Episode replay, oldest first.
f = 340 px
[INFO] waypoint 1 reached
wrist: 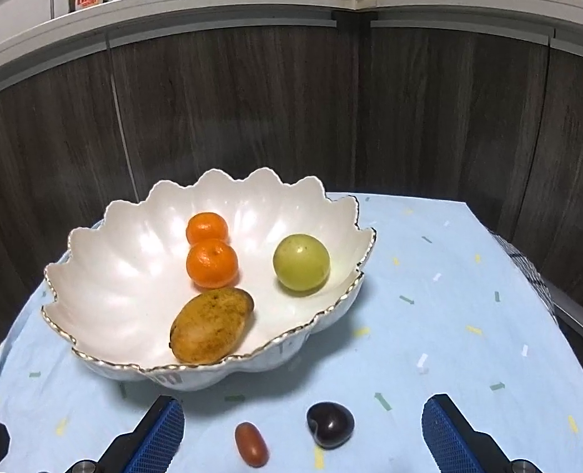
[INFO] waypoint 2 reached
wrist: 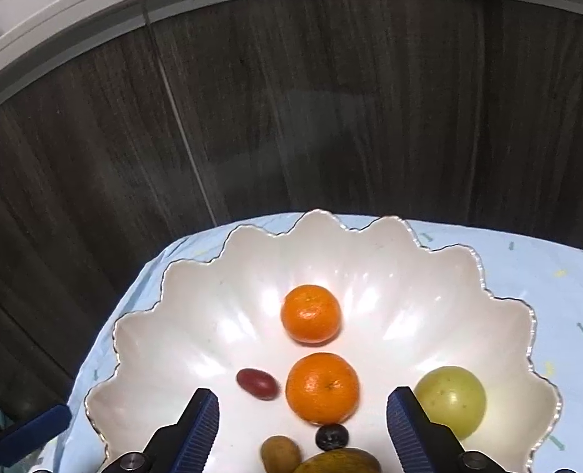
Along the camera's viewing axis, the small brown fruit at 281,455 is 0.17 m out.
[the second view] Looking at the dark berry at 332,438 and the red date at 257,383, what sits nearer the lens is the dark berry.
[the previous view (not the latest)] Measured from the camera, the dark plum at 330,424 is 0.17 m away.
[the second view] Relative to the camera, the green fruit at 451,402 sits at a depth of 0.16 m.
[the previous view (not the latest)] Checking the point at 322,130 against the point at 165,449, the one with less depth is the point at 165,449.
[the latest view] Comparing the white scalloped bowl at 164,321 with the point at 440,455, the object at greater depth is the white scalloped bowl at 164,321.
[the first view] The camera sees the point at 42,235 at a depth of 0.47 m.
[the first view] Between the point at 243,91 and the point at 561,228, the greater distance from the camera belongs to the point at 243,91.
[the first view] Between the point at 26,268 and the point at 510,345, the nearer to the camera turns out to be the point at 510,345.
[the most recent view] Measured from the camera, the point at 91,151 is 0.36 m away.
